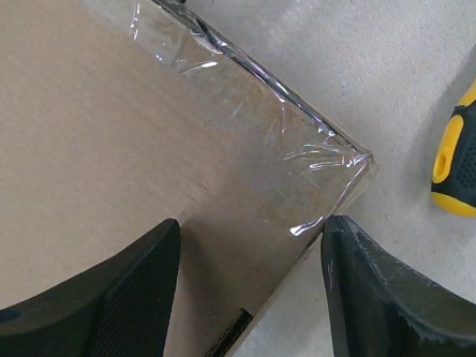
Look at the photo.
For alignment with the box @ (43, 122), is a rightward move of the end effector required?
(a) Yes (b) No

b

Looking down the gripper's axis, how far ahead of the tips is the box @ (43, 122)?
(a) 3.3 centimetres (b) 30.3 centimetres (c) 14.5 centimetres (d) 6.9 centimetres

a

